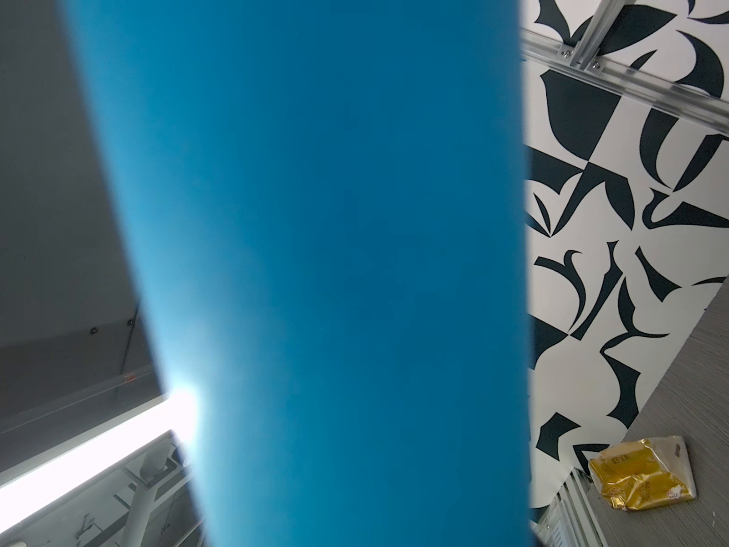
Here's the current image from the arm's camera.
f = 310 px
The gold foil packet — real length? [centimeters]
16 cm

